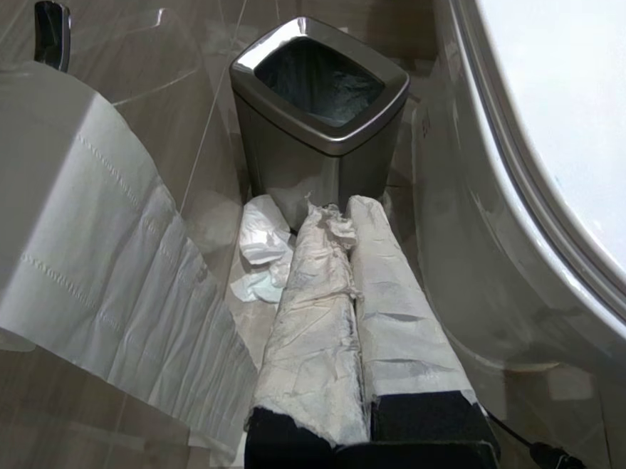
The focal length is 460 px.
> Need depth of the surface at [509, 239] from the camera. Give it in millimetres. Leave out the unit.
408
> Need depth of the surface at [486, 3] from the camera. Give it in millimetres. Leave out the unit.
469
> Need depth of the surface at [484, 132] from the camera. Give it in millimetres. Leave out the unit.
431
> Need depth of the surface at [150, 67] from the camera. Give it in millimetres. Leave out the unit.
424
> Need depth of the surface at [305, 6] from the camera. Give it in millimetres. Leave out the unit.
1012
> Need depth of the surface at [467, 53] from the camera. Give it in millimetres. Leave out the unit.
479
